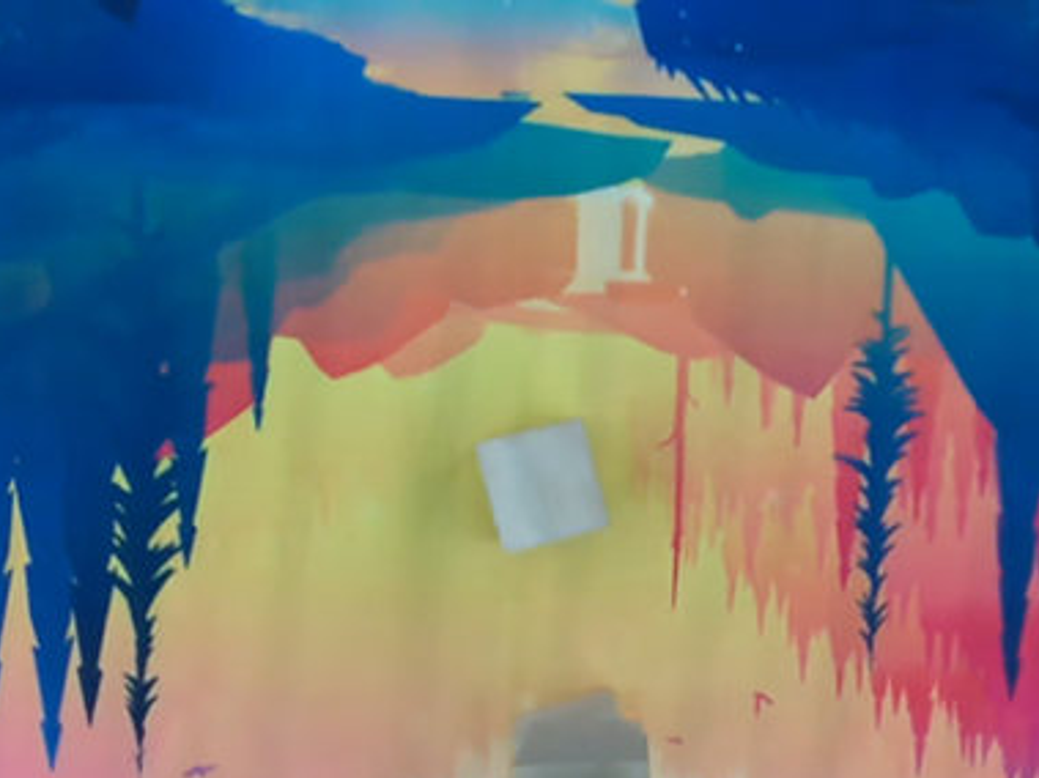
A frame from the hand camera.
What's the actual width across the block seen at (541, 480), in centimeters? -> 2.8 centimeters
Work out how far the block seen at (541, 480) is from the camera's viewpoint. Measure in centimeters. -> 32.7 centimeters
